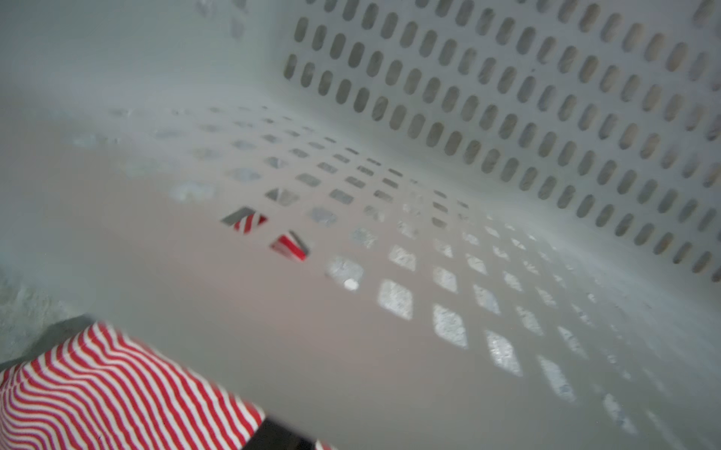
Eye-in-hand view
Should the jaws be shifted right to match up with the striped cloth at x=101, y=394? No.
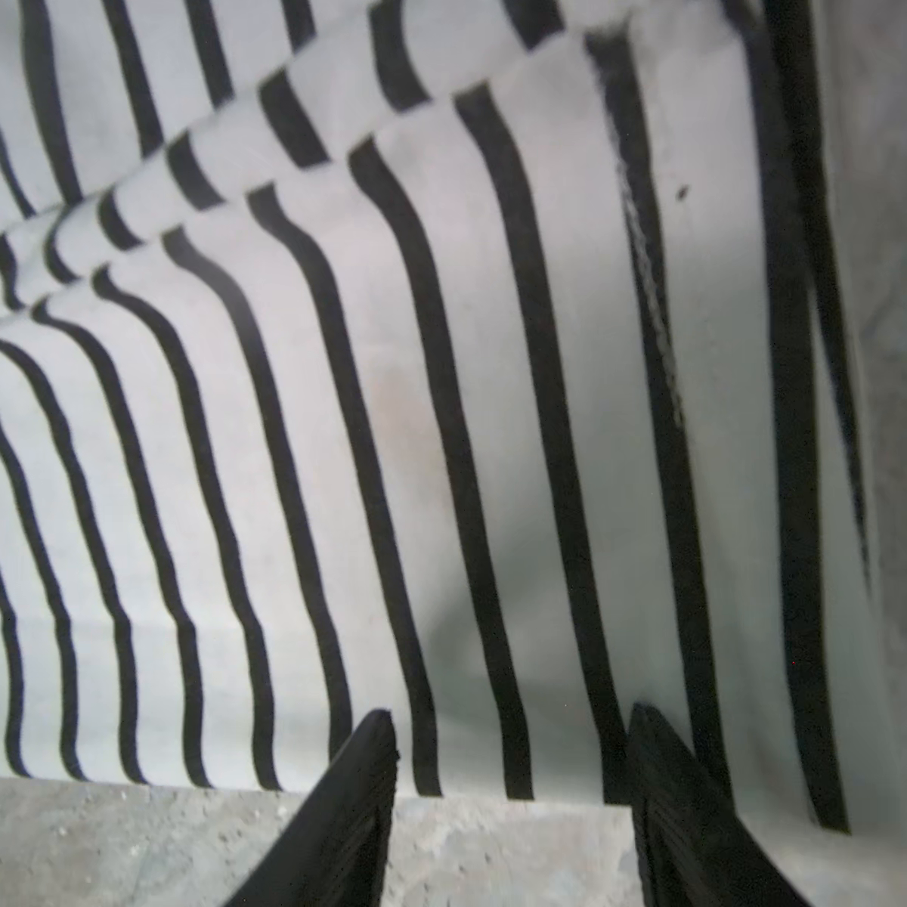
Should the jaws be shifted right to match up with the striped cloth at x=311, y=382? No.
